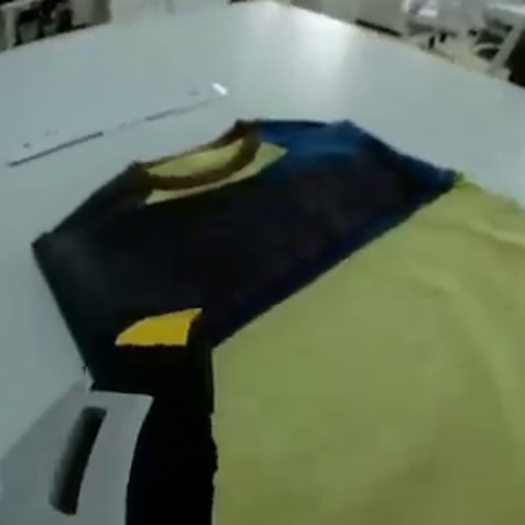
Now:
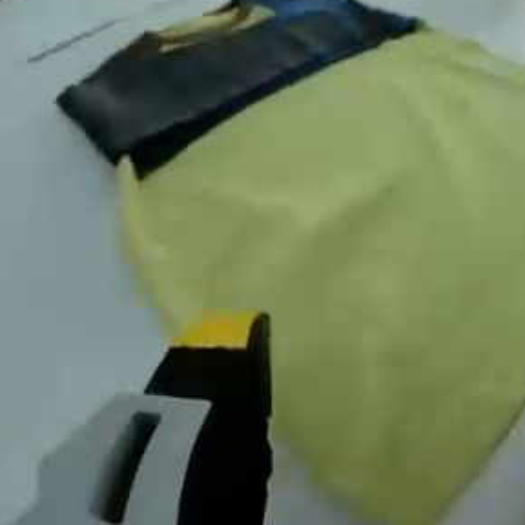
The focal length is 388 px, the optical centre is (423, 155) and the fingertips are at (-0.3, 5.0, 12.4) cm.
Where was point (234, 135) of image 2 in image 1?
[241, 363]
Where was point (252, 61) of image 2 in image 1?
[260, 239]
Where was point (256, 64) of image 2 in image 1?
[265, 246]
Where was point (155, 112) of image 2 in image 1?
[143, 302]
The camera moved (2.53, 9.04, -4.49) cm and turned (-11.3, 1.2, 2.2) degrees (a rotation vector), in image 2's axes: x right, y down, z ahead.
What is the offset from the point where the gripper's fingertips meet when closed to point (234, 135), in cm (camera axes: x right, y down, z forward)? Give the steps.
Same point in image 1: (241, 363)
Lens distortion: too large to triangulate
Depth ≈ 22.6 cm
Right of the camera ≈ -12.0 cm
Down from the camera ≈ -1.3 cm
Offset = (right, down, depth) - fingertips = (-12.0, -1.3, 22.6) - (-0.3, 5.0, 12.4) = (-11.7, -6.3, 10.2) cm
Is that point where the fingertips would close? no
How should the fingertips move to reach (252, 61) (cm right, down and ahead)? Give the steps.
Same point in image 1: (260, 239)
Lens distortion: too large to triangulate
Depth ≈ 28.9 cm
Right of the camera ≈ -14.0 cm
Down from the camera ≈ -7.7 cm
Offset = (right, down, depth) - fingertips = (-14.0, -7.7, 28.9) - (-0.3, 5.0, 12.4) = (-13.7, -12.7, 16.5) cm
Is that point where the fingertips would close? no
